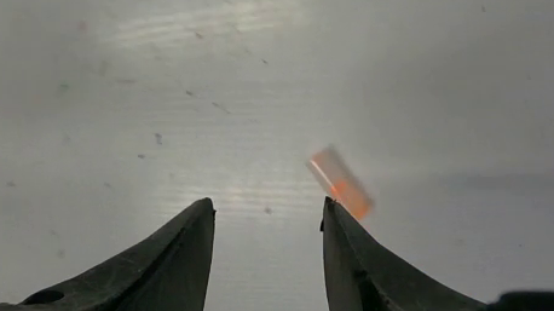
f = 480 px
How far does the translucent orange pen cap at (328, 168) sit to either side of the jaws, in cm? It's 2.9 centimetres right.
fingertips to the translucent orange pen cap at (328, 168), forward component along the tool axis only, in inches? The translucent orange pen cap at (328, 168) is 2.9 inches ahead.
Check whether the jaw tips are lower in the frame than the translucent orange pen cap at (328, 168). Yes.
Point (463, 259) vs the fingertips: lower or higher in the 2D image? In the 2D image, point (463, 259) appears lower than the fingertips.
